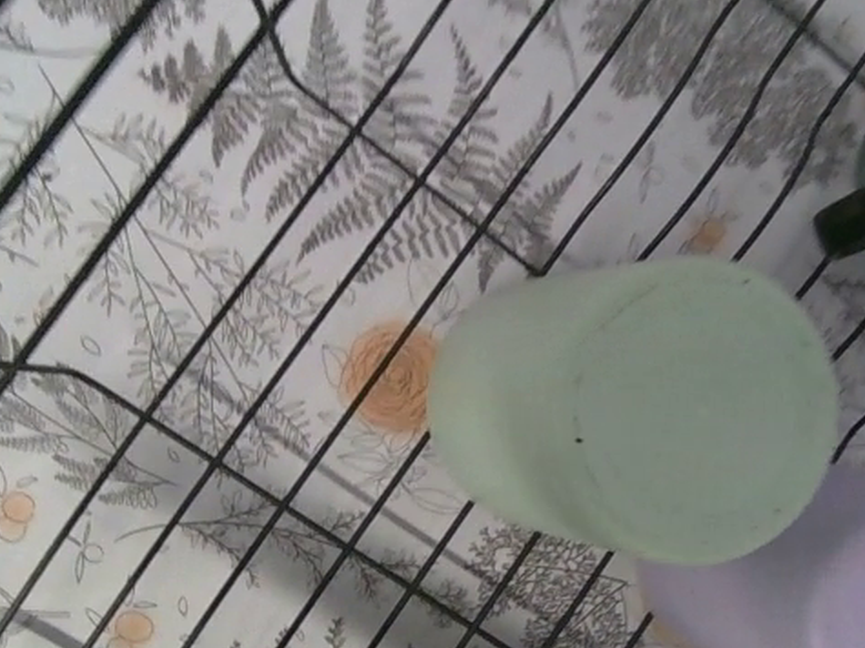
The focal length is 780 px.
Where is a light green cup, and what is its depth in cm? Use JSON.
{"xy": [634, 405], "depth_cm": 14.8}
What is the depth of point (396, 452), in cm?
29.2
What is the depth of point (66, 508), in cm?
27.4
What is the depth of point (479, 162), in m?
0.29
